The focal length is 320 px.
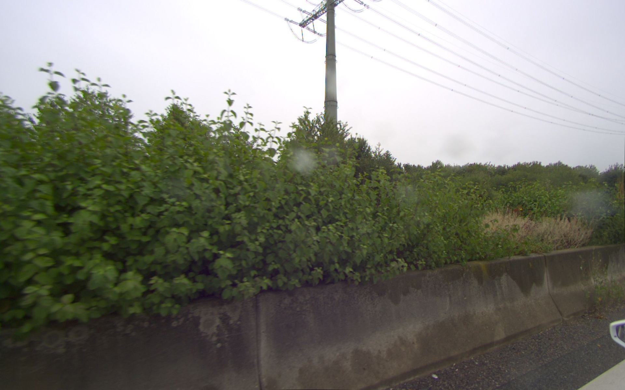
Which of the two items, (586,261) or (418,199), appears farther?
(586,261)

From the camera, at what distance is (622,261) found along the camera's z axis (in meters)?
5.65

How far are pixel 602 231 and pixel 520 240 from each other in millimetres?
2184

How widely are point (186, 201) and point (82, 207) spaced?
532mm

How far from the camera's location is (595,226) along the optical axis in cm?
552

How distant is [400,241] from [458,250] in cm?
106

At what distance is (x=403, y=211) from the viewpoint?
3100mm

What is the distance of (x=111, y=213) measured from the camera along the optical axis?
76.1 inches

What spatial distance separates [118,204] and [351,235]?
171 centimetres

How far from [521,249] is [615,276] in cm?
271

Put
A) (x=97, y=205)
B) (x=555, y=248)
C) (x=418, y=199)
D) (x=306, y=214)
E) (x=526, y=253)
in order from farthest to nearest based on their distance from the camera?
(x=555, y=248), (x=526, y=253), (x=418, y=199), (x=306, y=214), (x=97, y=205)

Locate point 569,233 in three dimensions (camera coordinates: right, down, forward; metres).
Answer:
(4.14, 0.57, 5.21)

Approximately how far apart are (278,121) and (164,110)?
0.84 meters

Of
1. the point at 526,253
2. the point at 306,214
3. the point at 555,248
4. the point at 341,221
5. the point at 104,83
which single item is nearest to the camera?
the point at 104,83

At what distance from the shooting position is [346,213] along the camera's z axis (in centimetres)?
289

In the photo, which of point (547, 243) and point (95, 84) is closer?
point (95, 84)

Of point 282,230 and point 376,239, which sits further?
point 376,239

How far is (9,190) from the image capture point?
1.52m

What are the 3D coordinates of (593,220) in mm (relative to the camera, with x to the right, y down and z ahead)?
(4638, 371, 5339)

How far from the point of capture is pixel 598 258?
5178mm

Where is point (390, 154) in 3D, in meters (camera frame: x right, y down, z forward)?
(9.06, -4.96, 38.24)

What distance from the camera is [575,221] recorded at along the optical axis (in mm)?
5602

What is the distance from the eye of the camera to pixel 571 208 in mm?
5977
